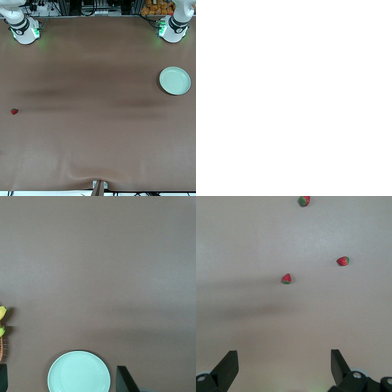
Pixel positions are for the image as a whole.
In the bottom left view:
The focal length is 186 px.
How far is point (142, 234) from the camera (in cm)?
56.3
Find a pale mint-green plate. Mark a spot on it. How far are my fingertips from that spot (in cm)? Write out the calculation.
Where the fingertips would meet: pixel (62, 376), depth ≈ 16.4 cm
Pale mint-green plate: pixel (79, 380), depth ≈ 60.6 cm
Forward = object depth - fingertip depth = 60.6 - 16.4 = 44.2 cm
Right of the fingertips ≈ 2.8 cm
Down from the fingertips ≈ 18.2 cm
Distance = sqrt(forward^2 + right^2 + down^2) = sqrt(44.2^2 + 2.8^2 + 18.2^2) = 47.9 cm
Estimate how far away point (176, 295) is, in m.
0.577
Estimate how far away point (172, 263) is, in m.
0.568
